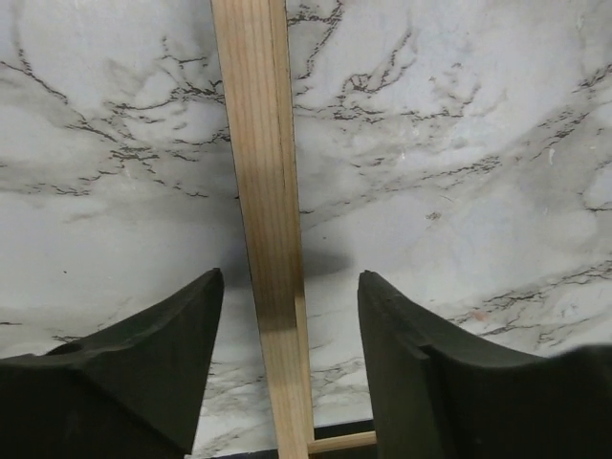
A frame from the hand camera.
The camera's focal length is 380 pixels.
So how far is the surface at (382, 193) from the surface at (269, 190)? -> About 0.051 m
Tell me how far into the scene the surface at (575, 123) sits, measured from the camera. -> About 0.142 m
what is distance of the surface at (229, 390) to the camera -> About 0.190 m
